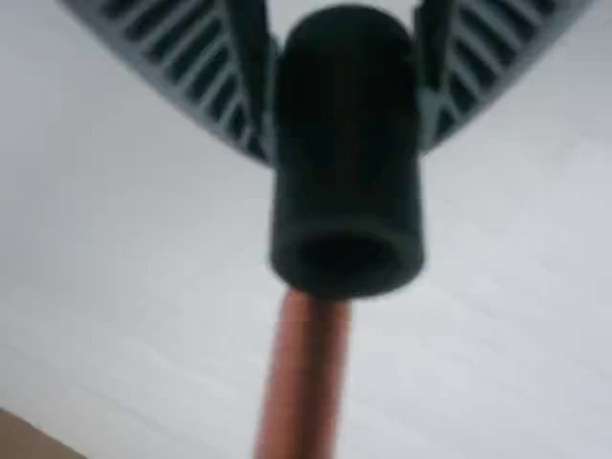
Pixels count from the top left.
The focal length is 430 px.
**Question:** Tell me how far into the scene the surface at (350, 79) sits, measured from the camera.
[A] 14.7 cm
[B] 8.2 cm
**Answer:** [B]

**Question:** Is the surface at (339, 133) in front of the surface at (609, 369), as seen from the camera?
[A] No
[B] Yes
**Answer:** [B]

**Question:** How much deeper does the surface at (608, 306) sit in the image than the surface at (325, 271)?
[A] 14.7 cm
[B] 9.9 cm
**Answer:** [A]

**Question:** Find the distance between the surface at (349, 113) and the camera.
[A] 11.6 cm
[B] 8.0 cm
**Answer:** [B]

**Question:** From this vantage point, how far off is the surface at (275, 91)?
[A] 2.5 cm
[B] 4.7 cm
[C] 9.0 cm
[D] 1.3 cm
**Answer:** [C]

